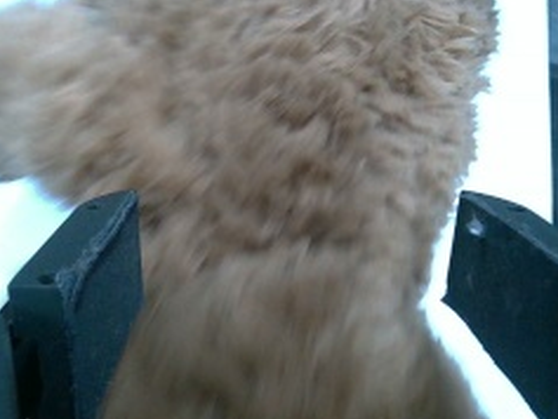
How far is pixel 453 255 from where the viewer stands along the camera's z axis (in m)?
0.106

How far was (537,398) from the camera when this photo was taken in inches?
3.10

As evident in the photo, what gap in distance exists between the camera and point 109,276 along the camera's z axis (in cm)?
8.1

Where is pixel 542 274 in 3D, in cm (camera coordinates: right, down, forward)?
(3.9, 1.0, 7.8)

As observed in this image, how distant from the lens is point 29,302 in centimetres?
6.5

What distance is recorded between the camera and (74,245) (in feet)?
0.246

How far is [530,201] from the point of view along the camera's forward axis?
0.235 metres

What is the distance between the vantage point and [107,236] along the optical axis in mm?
80

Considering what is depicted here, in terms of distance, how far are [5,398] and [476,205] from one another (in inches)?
3.18

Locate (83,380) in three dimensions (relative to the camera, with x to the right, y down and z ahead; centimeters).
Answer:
(-2.8, 2.4, 7.1)

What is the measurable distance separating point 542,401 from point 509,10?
267mm

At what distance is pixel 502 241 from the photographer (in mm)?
88

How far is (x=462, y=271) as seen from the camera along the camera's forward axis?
4.00 inches

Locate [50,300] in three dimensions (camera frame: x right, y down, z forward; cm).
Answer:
(-3.0, 1.2, 6.5)
